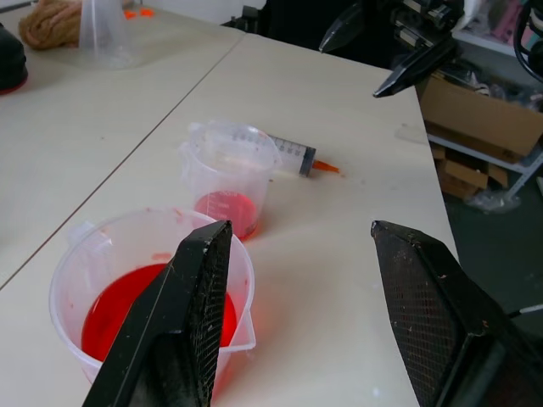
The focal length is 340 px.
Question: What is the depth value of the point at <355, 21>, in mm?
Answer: roughly 295 mm

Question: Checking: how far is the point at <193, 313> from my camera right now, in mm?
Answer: roughly 64 mm

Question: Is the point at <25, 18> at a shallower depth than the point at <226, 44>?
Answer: yes

